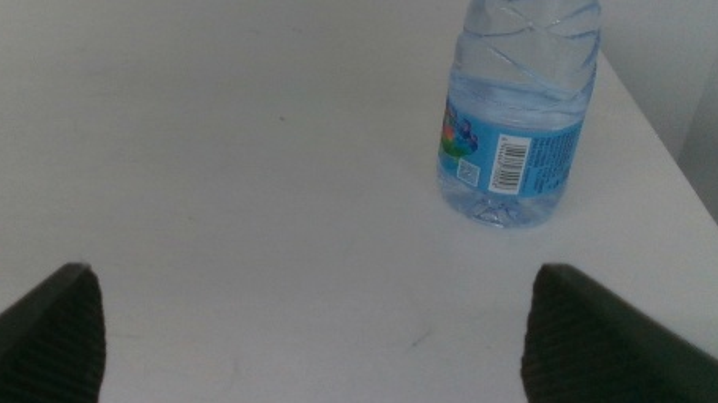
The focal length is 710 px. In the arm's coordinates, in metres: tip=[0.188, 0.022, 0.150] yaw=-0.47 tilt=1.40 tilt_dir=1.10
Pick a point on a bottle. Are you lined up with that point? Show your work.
Bottle: pixel (525, 56)
Spot straight below the gripper: below the image
Error right in the image ≈ 0.102 m
Error up in the image ≈ 0.203 m
Image right, in the arm's axes = (cos(yaw), sin(yaw)) = (cos(-0.47), sin(-0.47)) = (0.892, -0.453)
Image up, in the arm's axes = (-sin(yaw), cos(yaw)) = (0.453, 0.892)
Move = error right * image right + error up * image up = 0.102 * (0.892, -0.453) + 0.203 * (0.453, 0.892) = (0.183, 0.135) m
Target = tip + move = (0.188, 0.022) + (0.183, 0.135) = (0.371, 0.157) m
Length of the move = sqrt(0.183^2 + 0.135^2) = 0.227 m
Lined up (within 0.02 m)? 0.227 >= 0.02, so no
